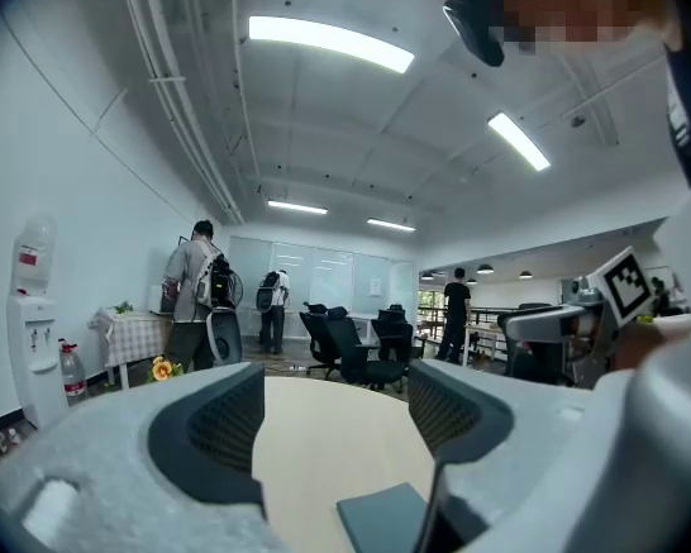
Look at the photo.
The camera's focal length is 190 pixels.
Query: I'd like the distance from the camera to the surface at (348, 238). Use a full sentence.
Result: The distance between the camera and the surface at (348, 238) comes out to 5.17 m.
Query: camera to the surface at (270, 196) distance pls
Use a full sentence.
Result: The surface at (270, 196) lies at roughly 4.46 m from the camera.
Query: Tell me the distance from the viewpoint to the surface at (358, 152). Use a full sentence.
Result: The image puts the surface at (358, 152) at a depth of 3.13 m.
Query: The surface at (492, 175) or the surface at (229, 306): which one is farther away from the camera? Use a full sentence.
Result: From the camera's viewpoint, the farther of the surface at (492, 175) and the surface at (229, 306) is the surface at (492, 175).
